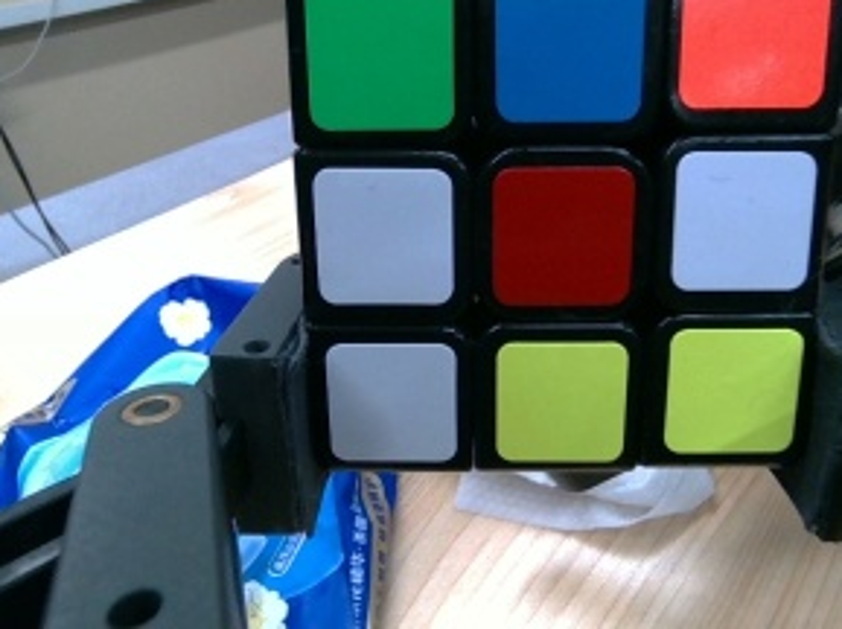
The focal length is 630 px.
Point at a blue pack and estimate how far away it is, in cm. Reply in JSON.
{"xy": [307, 575], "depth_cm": 19.4}
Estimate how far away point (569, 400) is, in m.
0.081
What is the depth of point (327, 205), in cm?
7.7
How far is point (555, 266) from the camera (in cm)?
7.8
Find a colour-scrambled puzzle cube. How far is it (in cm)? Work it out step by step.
Position in the image: (566, 100)
Opposite edges: (301, 213), (822, 201)
Apparent size = sqrt((822 - 301)^2 + (213 - 201)^2) = 521 px
Real size ≈ 6.2 cm
Distance from the camera = focal length * real size / apparent size = 630 * 6.2 / 521 = 7.5 cm
